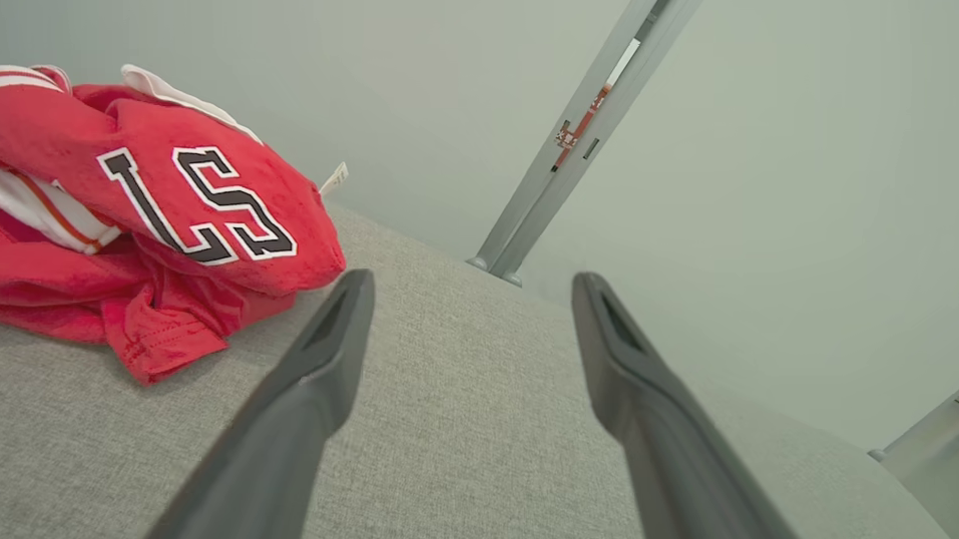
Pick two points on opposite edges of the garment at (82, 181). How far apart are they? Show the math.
True size ≈ 12.8 cm
Edges: (40, 332), (110, 86)
Size in pixels = sqrt((110 - 40)^2 + (332 - 86)^2) = 256 px
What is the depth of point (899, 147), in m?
0.711
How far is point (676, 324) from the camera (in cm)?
86.1
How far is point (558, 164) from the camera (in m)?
0.740
